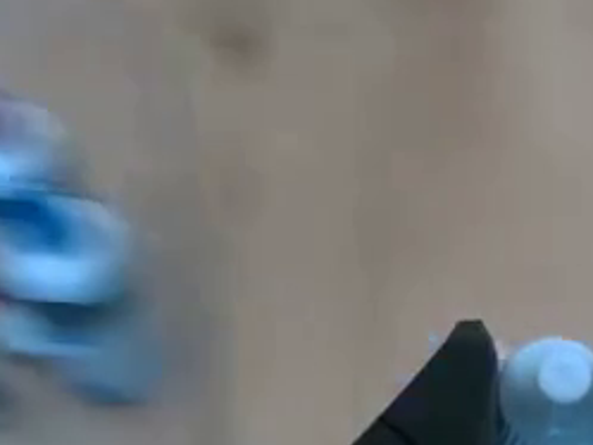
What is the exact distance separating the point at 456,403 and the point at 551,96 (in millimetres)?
334

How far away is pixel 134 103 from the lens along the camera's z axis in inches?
14.62

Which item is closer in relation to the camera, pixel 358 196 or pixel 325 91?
pixel 358 196

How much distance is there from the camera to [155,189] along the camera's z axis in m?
0.348

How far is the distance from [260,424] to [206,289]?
6.0cm

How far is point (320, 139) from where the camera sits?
14.28 inches

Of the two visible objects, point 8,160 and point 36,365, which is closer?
point 8,160

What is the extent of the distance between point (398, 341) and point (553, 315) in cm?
6.8

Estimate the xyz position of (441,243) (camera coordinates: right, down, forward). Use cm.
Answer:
(6.4, 0.9, 33.4)

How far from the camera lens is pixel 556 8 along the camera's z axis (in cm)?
41.0

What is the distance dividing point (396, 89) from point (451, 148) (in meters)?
0.043

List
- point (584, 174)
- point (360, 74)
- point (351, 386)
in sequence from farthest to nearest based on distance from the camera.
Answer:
point (360, 74) → point (584, 174) → point (351, 386)

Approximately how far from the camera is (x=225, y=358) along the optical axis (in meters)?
0.308

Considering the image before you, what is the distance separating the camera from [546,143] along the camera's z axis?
0.363 m

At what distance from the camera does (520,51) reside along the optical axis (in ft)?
1.292

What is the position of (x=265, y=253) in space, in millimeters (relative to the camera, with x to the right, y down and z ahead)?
(-11, 13, 332)

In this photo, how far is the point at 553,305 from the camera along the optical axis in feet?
1.047

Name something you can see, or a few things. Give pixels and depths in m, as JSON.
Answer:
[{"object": "tiny bottle", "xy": [551, 412], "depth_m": 0.088}]
